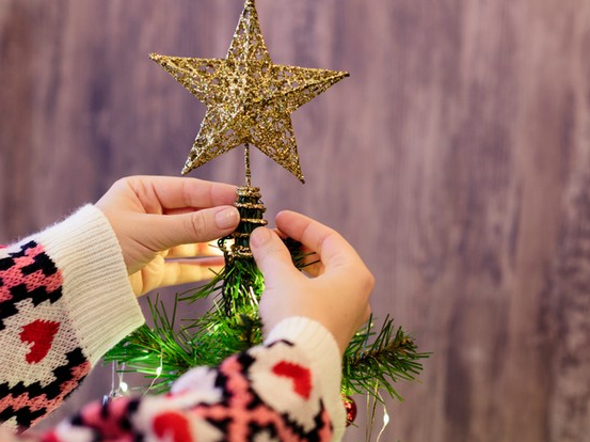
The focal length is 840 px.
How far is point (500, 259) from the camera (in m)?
0.831
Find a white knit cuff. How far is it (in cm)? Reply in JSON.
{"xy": [93, 280], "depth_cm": 56.3}
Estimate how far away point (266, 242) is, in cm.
54.6
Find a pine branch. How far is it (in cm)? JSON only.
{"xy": [380, 361], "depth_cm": 57.5}
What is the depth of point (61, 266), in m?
0.546
